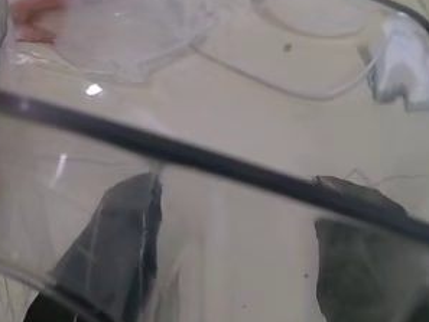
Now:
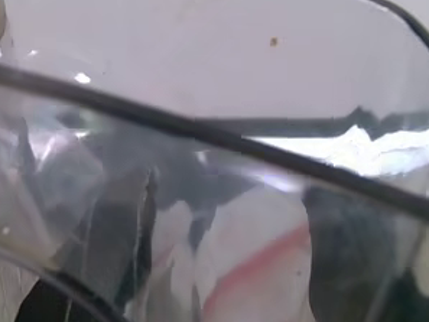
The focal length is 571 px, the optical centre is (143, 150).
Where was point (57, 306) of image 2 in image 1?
on the gripper
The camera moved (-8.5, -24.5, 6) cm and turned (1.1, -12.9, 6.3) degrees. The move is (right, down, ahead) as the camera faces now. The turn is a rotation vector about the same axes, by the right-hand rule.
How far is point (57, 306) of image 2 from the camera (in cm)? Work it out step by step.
In image 1: it moves with the camera, so can't triangulate
Estimated depth ≈ 6.3 cm
